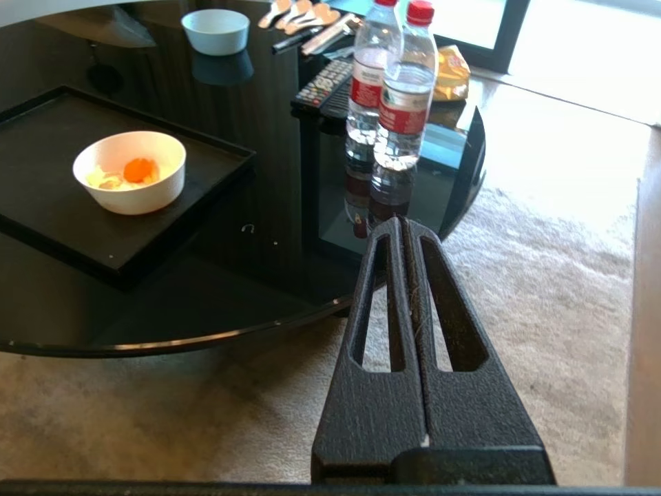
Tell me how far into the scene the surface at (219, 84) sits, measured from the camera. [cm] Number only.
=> 78.2
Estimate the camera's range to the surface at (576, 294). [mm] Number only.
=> 1027
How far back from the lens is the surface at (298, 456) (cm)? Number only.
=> 76.7
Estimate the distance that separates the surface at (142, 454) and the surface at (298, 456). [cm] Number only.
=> 26.2
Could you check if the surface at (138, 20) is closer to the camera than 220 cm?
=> yep
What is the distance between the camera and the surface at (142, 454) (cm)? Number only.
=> 77.2
